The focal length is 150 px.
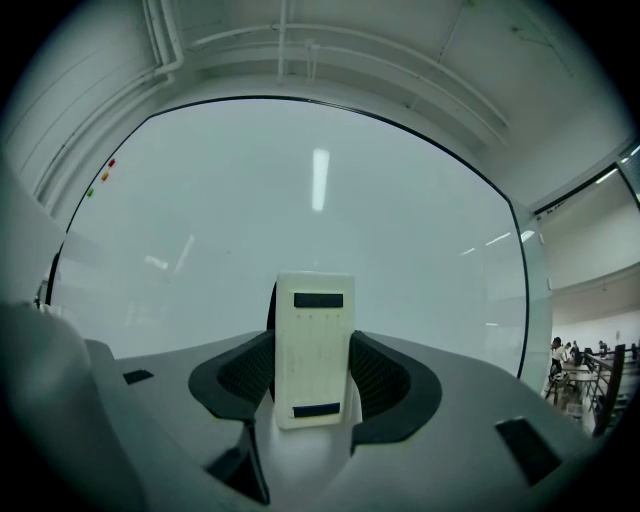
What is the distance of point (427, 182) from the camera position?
182 millimetres

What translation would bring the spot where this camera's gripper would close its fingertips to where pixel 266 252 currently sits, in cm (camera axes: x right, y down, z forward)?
(-4.0, -5.6, 2.4)

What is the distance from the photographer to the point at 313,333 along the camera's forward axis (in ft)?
0.29

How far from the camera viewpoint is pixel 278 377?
81 millimetres

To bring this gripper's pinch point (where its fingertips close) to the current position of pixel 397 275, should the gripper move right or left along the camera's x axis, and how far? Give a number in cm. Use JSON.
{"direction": "right", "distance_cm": 8.3}

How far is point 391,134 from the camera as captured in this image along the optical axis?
21.3 cm

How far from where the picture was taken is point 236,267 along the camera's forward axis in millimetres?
124

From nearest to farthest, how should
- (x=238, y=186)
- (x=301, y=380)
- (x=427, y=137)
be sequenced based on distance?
(x=301, y=380) < (x=238, y=186) < (x=427, y=137)

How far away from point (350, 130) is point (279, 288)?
26.0cm

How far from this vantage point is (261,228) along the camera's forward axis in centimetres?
13.7

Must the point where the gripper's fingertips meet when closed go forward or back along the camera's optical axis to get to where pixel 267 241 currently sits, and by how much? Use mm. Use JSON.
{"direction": "forward", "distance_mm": 27}

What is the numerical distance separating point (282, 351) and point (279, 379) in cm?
2.1

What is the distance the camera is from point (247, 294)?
0.389 ft

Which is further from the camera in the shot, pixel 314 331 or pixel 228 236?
pixel 228 236

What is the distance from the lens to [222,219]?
0.14 metres

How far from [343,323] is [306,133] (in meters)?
0.25

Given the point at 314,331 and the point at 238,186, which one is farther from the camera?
the point at 238,186

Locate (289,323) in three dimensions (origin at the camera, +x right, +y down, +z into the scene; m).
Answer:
(-0.019, 0.043, 0.089)

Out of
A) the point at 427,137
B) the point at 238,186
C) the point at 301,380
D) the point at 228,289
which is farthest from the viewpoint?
the point at 427,137

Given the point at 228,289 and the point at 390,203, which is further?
the point at 390,203

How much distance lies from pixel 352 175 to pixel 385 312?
156 millimetres

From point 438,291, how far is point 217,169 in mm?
296

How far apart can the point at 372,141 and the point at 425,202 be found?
0.13 metres

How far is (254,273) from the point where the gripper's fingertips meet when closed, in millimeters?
64

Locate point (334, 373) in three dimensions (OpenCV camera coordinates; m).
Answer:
(0.010, 0.079, 0.085)

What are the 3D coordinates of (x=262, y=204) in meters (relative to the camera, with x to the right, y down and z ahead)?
(-0.058, -0.052, 0.145)

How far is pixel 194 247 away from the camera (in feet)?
0.41
